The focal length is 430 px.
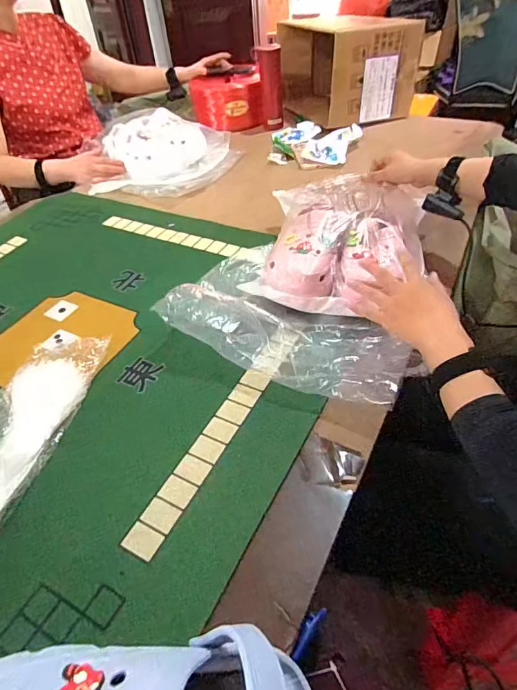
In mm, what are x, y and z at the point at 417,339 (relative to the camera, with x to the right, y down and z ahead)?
(190, -7, 506)

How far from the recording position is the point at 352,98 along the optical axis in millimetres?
1213

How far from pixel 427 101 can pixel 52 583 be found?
1743 mm

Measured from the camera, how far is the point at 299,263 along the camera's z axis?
0.64m

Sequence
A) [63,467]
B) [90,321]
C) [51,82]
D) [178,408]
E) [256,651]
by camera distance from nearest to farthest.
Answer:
[256,651] < [63,467] < [178,408] < [90,321] < [51,82]

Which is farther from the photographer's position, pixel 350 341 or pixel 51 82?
pixel 51 82

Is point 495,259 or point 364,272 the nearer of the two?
point 364,272

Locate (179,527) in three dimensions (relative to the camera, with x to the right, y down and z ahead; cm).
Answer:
(-8.6, 19.8, 46.0)

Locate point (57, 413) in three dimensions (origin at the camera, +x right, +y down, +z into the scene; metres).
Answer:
(-0.260, 0.089, 0.551)

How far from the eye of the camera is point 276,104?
1.30m

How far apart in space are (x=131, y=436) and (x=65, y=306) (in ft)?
1.07

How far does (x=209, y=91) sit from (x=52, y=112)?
0.47m

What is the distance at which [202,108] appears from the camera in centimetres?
135.6

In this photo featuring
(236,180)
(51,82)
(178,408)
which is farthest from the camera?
(51,82)

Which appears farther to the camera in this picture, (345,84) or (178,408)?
(345,84)

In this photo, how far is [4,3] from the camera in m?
1.14

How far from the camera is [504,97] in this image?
6.303 ft

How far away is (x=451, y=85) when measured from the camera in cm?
214.2

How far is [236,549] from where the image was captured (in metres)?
0.44

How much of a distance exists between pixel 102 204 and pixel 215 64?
758 millimetres

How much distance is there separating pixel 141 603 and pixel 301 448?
0.23m

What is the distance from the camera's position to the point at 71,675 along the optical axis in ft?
0.77

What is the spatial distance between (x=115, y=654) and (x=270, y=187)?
1004 mm
